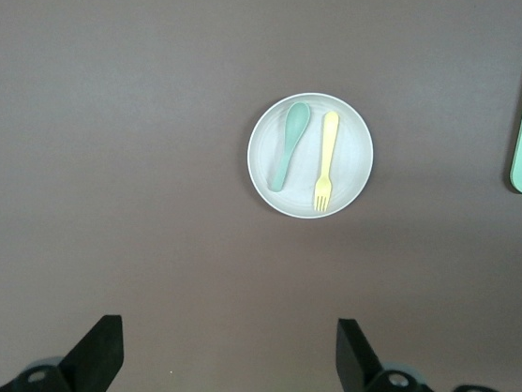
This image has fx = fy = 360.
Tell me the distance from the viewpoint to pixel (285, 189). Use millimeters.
611

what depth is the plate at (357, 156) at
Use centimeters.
60.1

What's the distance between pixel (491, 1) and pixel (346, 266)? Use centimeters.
47.4

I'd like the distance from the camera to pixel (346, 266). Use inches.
25.1

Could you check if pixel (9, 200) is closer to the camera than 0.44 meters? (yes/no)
no

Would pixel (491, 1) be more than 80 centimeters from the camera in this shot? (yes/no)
no

